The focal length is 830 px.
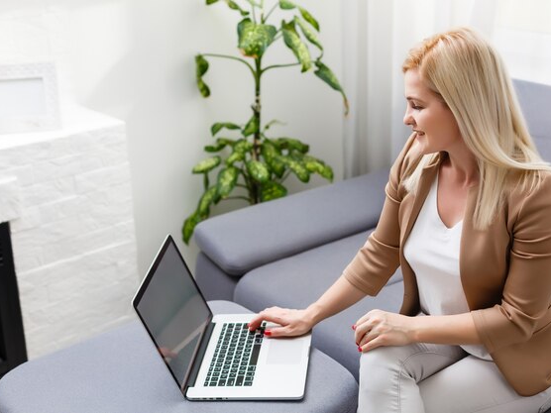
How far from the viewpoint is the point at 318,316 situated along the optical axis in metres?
1.81

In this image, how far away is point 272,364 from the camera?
1735mm

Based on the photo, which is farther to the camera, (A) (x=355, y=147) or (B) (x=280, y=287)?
(A) (x=355, y=147)

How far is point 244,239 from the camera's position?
2386mm

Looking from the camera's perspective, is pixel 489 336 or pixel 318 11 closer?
pixel 489 336

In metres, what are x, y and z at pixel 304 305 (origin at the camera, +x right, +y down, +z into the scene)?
(0.07, 0.25, 2.11)

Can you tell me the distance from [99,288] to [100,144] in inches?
18.4

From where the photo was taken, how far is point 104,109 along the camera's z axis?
2.66 meters

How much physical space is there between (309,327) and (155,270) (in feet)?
1.18

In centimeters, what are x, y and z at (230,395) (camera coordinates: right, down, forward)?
(-9, 38, 166)

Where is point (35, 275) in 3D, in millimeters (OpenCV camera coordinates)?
(-701, 202, 2427)

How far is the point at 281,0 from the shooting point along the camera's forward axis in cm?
262

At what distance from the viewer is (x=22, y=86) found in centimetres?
238

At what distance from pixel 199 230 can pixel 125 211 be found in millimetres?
266

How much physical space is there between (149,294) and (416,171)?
601 millimetres

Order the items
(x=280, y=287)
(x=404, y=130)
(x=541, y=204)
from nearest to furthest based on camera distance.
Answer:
(x=541, y=204) < (x=280, y=287) < (x=404, y=130)

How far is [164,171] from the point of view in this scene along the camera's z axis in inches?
113

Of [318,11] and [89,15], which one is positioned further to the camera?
[318,11]

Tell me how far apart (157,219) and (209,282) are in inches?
21.3

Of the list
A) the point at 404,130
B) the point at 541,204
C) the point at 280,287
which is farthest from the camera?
the point at 404,130

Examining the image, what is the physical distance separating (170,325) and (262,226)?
2.54 feet

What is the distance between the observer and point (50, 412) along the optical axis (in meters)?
1.68

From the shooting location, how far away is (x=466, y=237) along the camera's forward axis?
1567 mm
